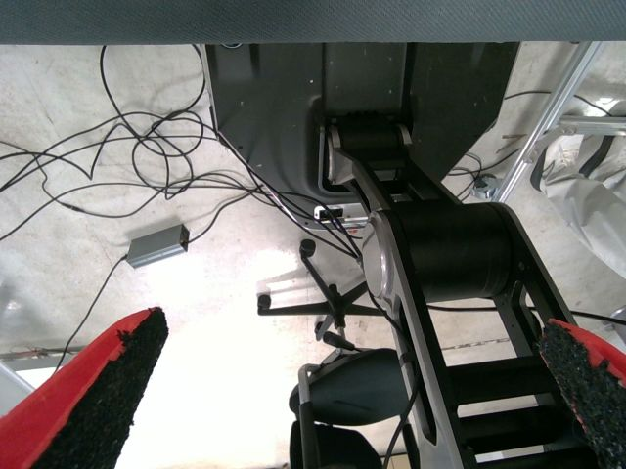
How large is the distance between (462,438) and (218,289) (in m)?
1.383

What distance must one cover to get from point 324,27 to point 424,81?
727 millimetres

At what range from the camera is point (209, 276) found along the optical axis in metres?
1.524

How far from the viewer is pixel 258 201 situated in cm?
130.3

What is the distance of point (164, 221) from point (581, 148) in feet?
4.652

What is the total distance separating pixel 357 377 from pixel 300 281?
1.899 ft

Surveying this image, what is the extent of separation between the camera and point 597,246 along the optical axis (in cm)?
109.0

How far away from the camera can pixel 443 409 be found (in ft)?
1.089

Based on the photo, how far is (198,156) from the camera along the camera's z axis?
1146mm

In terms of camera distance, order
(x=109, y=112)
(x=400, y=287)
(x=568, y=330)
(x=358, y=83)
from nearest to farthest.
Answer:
(x=568, y=330)
(x=400, y=287)
(x=358, y=83)
(x=109, y=112)

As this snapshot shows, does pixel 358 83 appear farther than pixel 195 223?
No

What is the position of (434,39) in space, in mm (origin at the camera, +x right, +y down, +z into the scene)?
(40, -68, 129)

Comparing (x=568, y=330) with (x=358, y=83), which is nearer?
(x=568, y=330)

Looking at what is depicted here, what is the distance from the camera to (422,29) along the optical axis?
0.414 feet

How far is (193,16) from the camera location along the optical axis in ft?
0.370

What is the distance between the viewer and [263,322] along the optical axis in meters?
1.810

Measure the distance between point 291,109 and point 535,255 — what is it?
535mm

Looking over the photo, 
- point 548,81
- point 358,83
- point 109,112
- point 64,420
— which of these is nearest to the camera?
point 64,420

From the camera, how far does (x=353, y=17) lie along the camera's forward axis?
0.120 m

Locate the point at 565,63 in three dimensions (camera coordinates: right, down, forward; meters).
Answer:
(0.727, -0.516, 1.110)

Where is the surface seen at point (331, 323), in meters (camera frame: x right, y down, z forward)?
(0.053, 0.385, 1.718)

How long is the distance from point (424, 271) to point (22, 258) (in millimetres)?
1473

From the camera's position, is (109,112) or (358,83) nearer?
(358,83)
